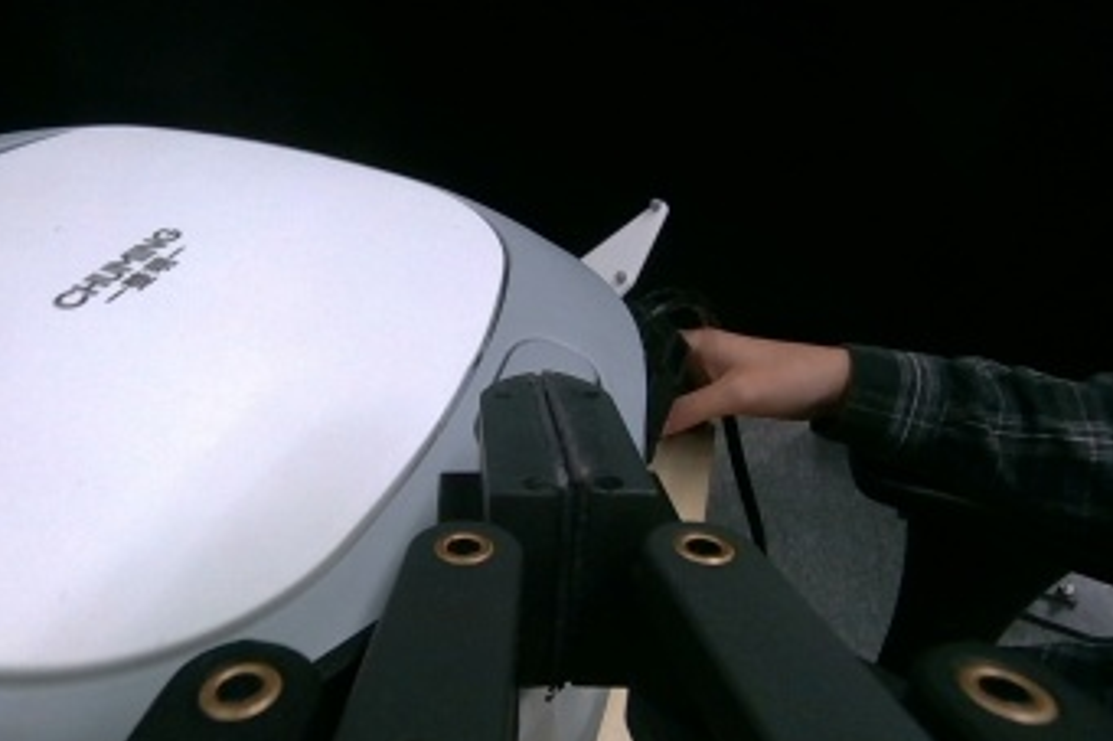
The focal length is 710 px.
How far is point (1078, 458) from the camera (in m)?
0.40
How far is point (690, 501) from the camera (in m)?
0.47
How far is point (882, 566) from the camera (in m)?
1.26
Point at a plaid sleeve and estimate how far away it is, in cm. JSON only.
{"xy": [1016, 435], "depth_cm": 40.6}
